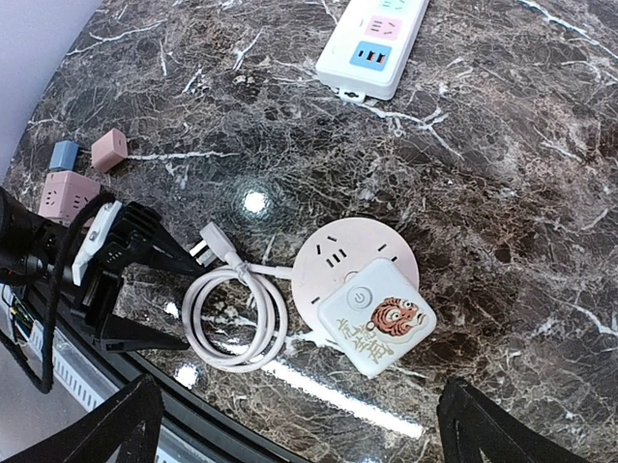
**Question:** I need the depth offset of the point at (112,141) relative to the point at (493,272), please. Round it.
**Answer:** 10 cm

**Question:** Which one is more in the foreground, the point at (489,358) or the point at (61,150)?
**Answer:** The point at (489,358)

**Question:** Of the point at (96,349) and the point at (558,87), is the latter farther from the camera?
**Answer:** Nope

